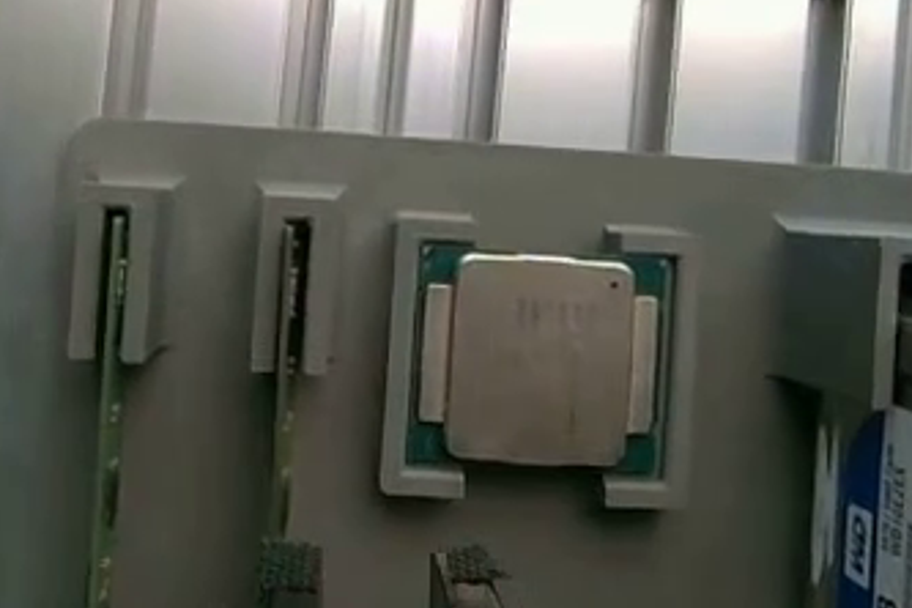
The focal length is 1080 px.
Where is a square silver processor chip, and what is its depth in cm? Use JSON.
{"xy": [540, 324], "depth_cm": 22.3}
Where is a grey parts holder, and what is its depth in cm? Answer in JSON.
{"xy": [664, 590], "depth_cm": 23.6}
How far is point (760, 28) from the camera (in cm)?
25.0
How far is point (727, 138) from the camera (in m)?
0.247
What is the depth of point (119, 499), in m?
0.234
